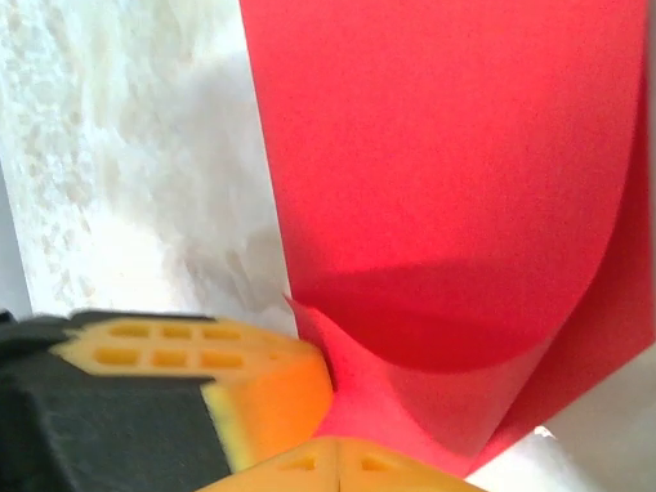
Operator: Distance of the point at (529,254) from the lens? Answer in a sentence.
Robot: Along the camera's viewing axis, the point at (529,254) is 8.7 centimeters out.
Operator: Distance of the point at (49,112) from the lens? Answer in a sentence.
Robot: Along the camera's viewing axis, the point at (49,112) is 32.6 centimeters out.
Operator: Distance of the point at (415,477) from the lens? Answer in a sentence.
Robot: Along the camera's viewing axis, the point at (415,477) is 7.2 centimeters out.
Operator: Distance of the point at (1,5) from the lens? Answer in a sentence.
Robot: Along the camera's viewing axis, the point at (1,5) is 37.8 centimeters out.
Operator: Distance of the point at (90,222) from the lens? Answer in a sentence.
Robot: Along the camera's viewing axis, the point at (90,222) is 29.9 centimeters out.
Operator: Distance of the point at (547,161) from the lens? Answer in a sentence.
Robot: Along the camera's viewing axis, the point at (547,161) is 8.2 centimeters out.
